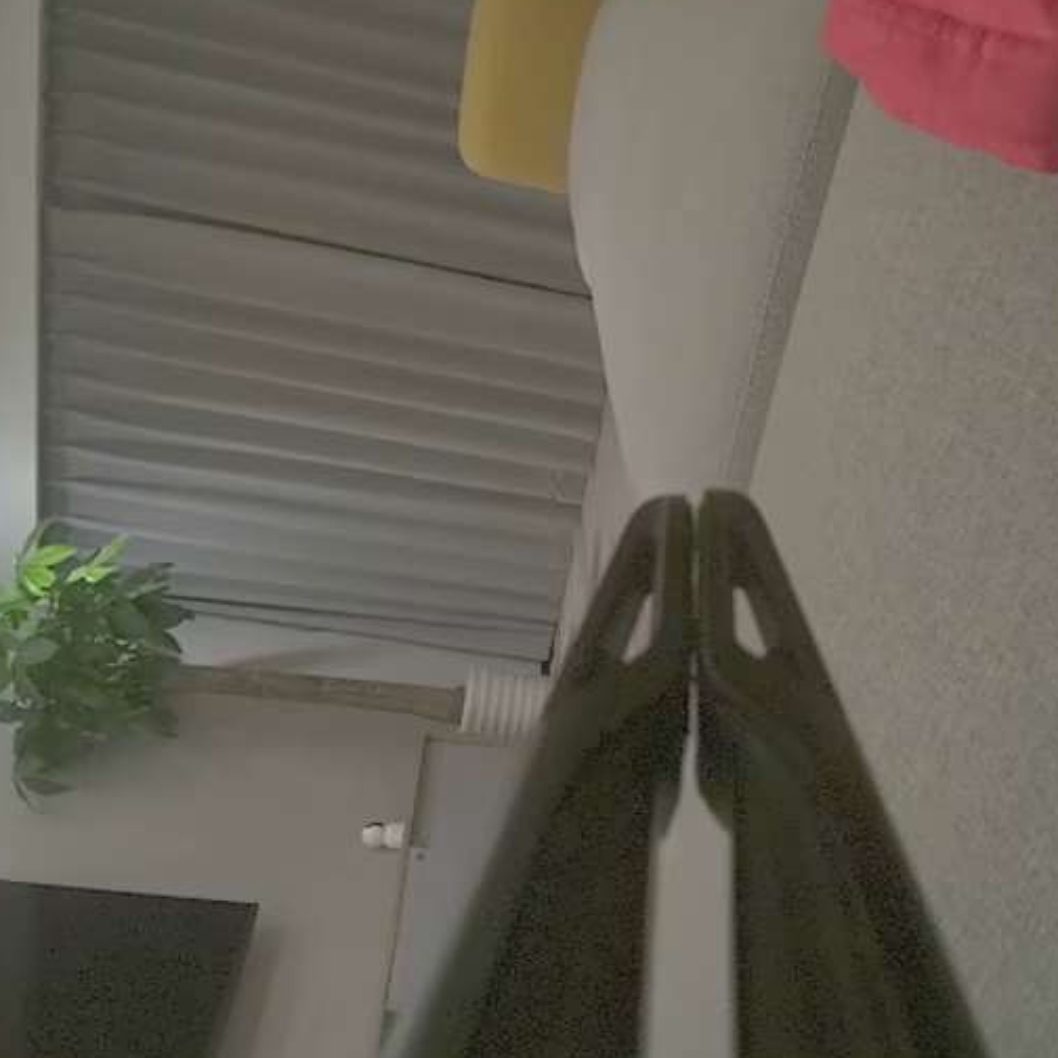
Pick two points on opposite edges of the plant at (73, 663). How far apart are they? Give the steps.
Actual size ≈ 67.0 cm
Edge pixels: (19, 559), (111, 736)
Size in the image = √((111 - 19)² + (736 - 559)²) = 199 px
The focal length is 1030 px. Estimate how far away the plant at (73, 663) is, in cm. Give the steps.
Distance = focal length · actual size / size in the image = 1030 · 67.0 / 199 = 346.8 cm
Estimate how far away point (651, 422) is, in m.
0.823
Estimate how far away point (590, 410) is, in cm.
420.4
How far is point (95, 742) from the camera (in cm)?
338.4
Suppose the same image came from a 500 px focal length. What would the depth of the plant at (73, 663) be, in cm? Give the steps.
Distance = focal length · actual size / size in the image = 500 · 67.0 / 199 = 168.3 cm
